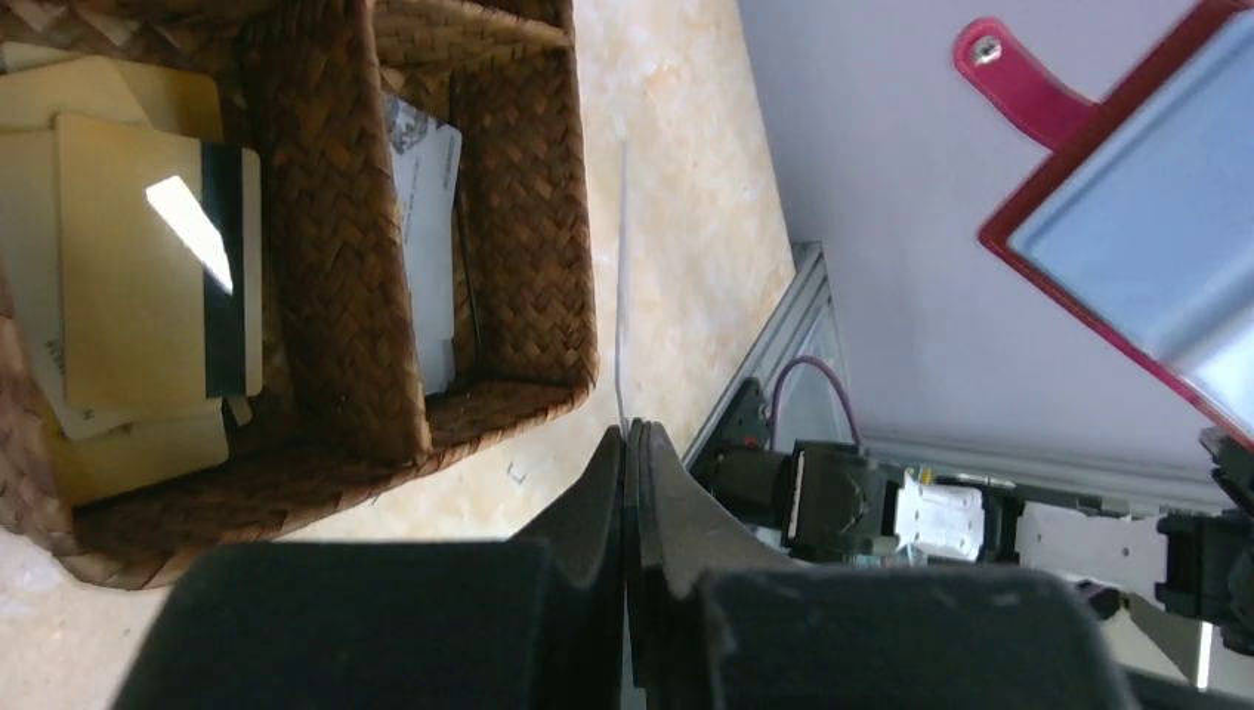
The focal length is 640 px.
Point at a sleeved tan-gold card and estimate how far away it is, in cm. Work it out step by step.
Position in the image: (158, 206)
Edge pixels: (157, 132), (165, 406)
Span in the image = √((165 - 157)² + (406 - 132)²) = 274 px
True span ≈ 8.7 cm
Distance = focal length × true span / span in the image = 640 × 8.7 / 274 = 20.3 cm
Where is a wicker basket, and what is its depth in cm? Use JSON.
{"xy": [346, 435], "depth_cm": 23.5}
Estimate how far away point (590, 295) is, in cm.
27.7
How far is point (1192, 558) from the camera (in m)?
0.406
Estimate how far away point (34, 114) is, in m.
0.177
